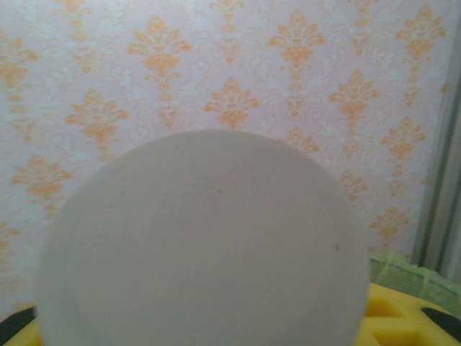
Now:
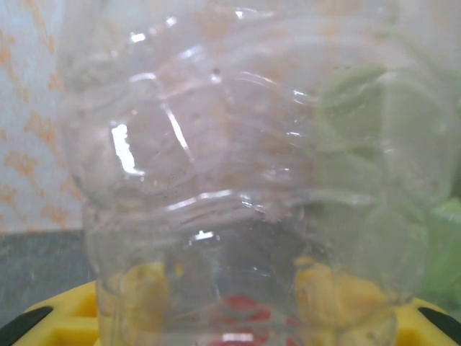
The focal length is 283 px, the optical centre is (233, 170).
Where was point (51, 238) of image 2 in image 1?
out of view
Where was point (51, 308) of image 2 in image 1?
on the gripper
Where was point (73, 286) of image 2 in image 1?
out of view
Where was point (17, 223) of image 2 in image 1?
out of view
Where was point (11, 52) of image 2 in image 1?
out of view
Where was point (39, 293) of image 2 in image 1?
out of view
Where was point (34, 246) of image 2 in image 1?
out of view
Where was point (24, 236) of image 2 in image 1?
out of view
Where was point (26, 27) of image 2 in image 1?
out of view
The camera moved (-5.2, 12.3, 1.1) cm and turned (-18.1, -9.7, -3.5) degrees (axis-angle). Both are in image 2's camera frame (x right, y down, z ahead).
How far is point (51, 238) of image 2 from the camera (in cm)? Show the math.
Match in image 1: out of view, so can't triangulate
Estimated depth ≈ 54.8 cm
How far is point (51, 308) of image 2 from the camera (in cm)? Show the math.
Match in image 1: it moves with the camera, so can't triangulate
Estimated depth ≈ 6.3 cm
